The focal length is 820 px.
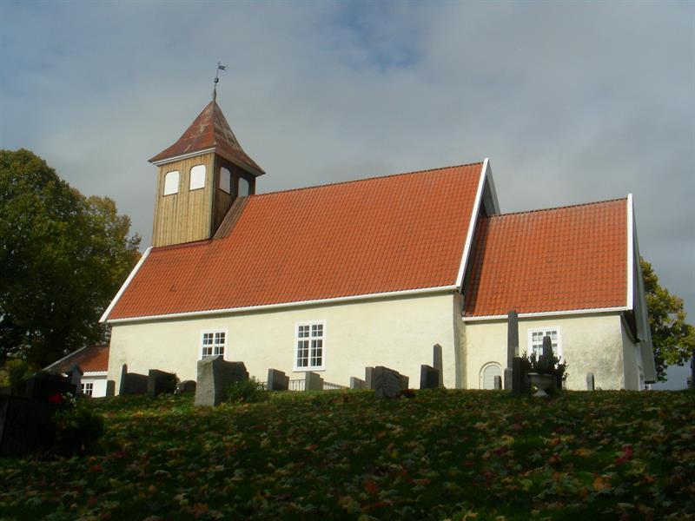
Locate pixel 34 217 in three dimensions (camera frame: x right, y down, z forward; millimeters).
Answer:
(-15427, -2118, 40281)

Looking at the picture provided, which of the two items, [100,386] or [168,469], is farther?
[100,386]

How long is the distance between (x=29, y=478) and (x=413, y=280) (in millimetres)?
15793

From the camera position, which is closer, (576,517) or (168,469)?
(576,517)

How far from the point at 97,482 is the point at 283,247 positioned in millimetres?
19480

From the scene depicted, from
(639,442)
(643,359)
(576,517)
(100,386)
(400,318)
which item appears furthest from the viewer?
(100,386)

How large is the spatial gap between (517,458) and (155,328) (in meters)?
21.6

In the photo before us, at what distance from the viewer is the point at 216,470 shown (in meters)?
11.4

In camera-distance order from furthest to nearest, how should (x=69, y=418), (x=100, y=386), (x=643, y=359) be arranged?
1. (x=100, y=386)
2. (x=643, y=359)
3. (x=69, y=418)

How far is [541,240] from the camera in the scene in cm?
2755

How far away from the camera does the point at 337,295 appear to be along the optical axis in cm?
2689

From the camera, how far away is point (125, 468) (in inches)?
473

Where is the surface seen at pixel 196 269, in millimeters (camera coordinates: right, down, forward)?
(-5766, 349, 31281)

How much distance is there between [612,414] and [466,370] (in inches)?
501

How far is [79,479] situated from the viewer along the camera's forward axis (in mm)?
11578

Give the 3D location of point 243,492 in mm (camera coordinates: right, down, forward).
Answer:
(-1296, 2902, 10211)

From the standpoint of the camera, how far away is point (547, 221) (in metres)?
28.2

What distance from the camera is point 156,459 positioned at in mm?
12578

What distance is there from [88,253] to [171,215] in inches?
473

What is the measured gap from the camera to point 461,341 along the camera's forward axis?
2566 centimetres

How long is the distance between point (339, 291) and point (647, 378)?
43.7 ft

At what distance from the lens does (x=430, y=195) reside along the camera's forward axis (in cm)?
2955

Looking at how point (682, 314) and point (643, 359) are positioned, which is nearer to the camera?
point (643, 359)
